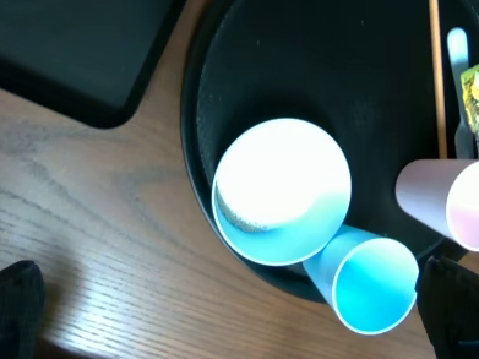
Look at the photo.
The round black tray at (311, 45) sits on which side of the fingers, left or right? Right, I think.
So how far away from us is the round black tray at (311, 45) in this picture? Around 36.5 centimeters.
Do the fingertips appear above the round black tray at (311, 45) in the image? No.
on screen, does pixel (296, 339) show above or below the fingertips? Pixel (296, 339) appears below the fingertips in the picture.
